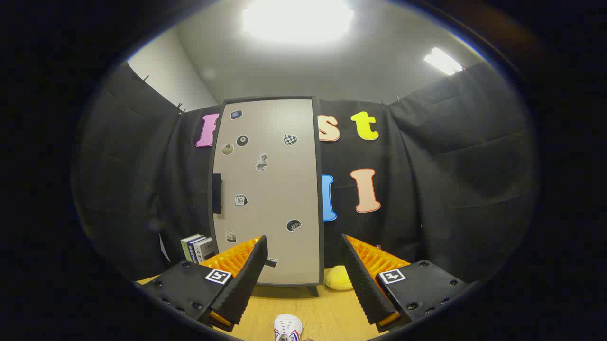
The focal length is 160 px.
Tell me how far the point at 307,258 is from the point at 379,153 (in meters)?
0.819

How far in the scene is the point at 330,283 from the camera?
478mm

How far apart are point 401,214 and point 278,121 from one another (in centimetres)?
89.4

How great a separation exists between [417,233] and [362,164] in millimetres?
634

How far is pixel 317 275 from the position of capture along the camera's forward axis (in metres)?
0.441

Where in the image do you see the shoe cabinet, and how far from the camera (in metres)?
(268, 189), 0.470 metres

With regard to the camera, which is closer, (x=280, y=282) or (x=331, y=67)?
(x=280, y=282)

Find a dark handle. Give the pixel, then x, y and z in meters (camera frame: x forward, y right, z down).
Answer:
(216, 192), at (0.441, -0.294, 0.061)

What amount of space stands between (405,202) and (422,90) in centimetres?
91.6

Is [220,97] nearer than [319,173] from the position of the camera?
No

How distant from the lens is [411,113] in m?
0.768

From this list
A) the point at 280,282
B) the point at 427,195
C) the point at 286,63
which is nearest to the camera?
the point at 280,282

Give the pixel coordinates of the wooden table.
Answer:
(326, 312)

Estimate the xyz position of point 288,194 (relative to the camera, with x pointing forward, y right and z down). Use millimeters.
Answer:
(471, -60, 64)

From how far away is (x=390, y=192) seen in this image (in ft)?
2.822

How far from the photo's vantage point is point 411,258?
0.683 meters

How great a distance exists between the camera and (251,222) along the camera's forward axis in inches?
17.84

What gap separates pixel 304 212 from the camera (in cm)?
46.6

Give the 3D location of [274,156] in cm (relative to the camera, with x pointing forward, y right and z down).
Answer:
(48.5, -10.7, -7.4)

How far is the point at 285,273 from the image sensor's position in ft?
1.436

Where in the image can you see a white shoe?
[288, 328]
